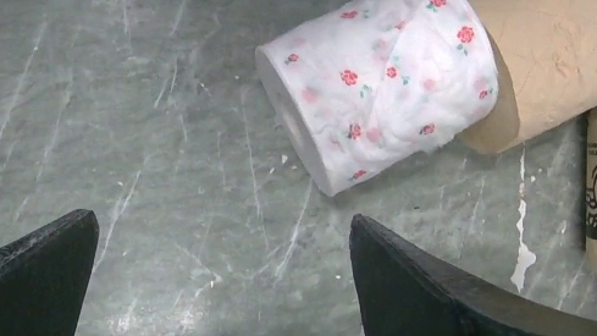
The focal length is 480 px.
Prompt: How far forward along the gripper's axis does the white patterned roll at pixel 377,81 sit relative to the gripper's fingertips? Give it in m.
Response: Around 0.125 m to go.

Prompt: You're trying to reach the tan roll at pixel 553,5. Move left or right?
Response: My answer: right.

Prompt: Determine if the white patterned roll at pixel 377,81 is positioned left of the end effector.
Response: no

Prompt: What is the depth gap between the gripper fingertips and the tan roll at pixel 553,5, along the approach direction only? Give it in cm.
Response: 16.6 cm along the approach axis.

